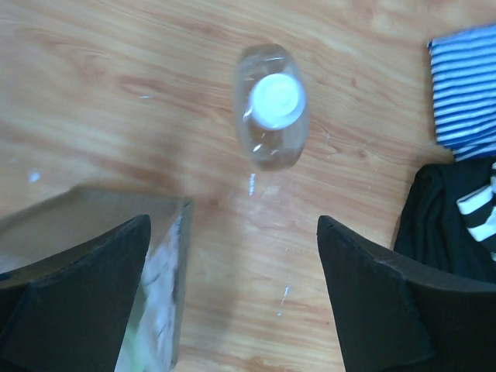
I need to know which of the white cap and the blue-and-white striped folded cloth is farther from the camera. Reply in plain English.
The blue-and-white striped folded cloth is the farther one.
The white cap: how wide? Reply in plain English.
Approximately 1.2 inches.
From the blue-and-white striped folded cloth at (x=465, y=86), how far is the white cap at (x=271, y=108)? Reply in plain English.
Around 11.5 inches, point to point.
